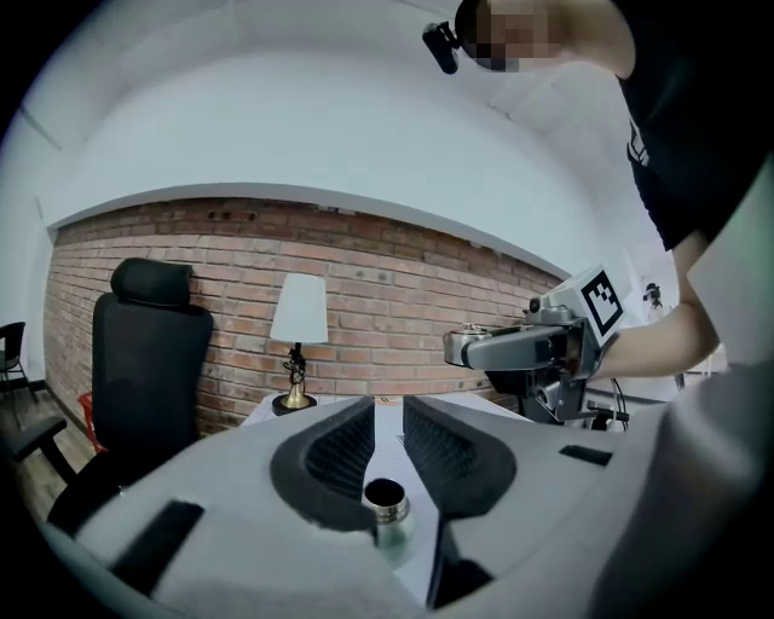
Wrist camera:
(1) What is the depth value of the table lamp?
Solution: 16.8 in
